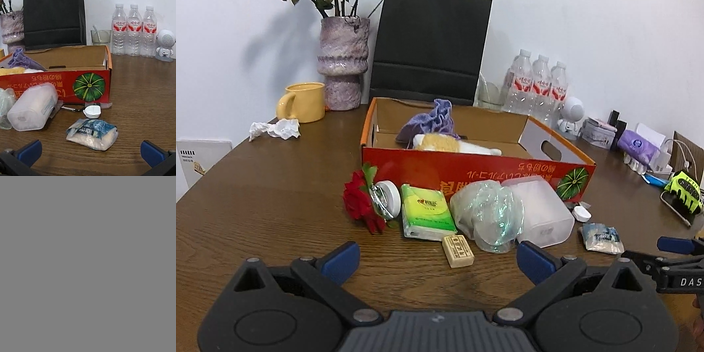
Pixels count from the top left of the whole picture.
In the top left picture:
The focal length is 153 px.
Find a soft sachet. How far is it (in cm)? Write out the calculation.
Pixel: (92, 136)
Endpoints: (71, 125), (115, 141)
Size in the image = √((115 - 71)² + (141 - 125)²) = 47 px
Real size ≈ 6.6 cm
Depth = focal length · real size / size in the image = 153 · 6.6 / 47 = 21.5 cm
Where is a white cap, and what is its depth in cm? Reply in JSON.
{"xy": [92, 111], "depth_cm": 25.9}
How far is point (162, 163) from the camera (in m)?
0.073
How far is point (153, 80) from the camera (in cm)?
39.4
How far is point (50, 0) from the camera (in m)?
0.481
